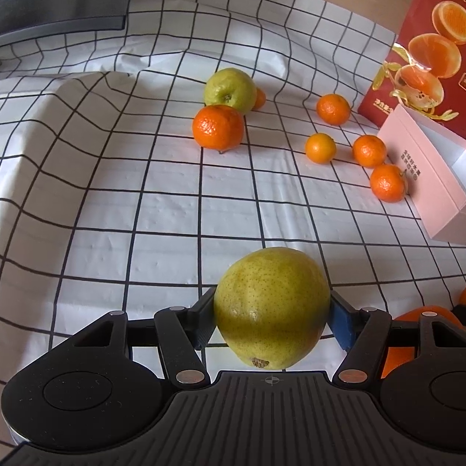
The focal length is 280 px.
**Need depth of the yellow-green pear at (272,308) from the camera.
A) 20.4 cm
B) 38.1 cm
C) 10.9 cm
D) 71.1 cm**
C) 10.9 cm

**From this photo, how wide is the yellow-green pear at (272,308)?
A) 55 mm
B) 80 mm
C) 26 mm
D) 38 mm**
A) 55 mm

